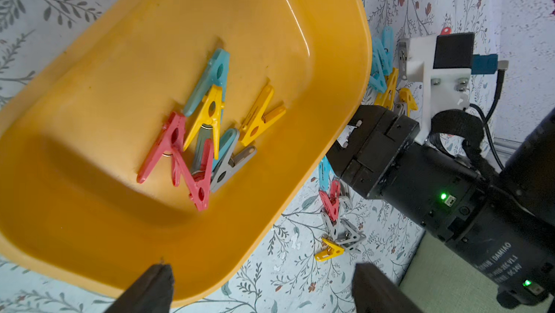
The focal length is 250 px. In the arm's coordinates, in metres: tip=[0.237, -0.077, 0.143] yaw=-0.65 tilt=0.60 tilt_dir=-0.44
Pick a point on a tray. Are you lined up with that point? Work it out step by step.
Tray: pixel (84, 166)
Where the gripper would land if lowered straight down: (179, 159)
Error right in the picture ≈ -0.058 m
Error up in the picture ≈ 0.006 m, after correcting for the viewing angle (in raw pixels, the point is below the landing spot)
Picture right, in the arm's axes = (cos(yaw), sin(yaw)) = (cos(-0.65), sin(-0.65)) = (0.796, -0.605)
Picture up, in the arm's axes = (-sin(yaw), cos(yaw)) = (0.605, 0.796)
Move = error right × picture right + error up × picture up = -0.058 × (0.796, -0.605) + 0.006 × (0.605, 0.796) = (-0.043, 0.040) m
Target = tip + move = (0.237, -0.077) + (-0.043, 0.040) = (0.194, -0.037) m
Distance to move = √((-0.043)² + 0.040²) = 0.059 m
Lined up (within 0.02 m)? 0.059 ≥ 0.02, so no
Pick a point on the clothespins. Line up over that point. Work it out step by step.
Clothespins: pixel (199, 138)
Where the gripper would land if lowered straight down: (179, 159)
Error right in the picture ≈ 0.019 m
Error up in the picture ≈ 0.010 m
Picture right, in the arm's axes = (cos(yaw), sin(yaw)) = (cos(-0.65), sin(-0.65)) = (0.796, -0.605)
Picture up, in the arm's axes = (-sin(yaw), cos(yaw)) = (0.605, 0.796)
Move = error right × picture right + error up × picture up = 0.019 × (0.796, -0.605) + 0.010 × (0.605, 0.796) = (0.021, -0.004) m
Target = tip + move = (0.237, -0.077) + (0.021, -0.004) = (0.258, -0.081) m
Distance to move = √(0.021² + (-0.004)²) = 0.021 m
Lined up before moving (within 0.02 m)? 0.021 ≥ 0.02, so no
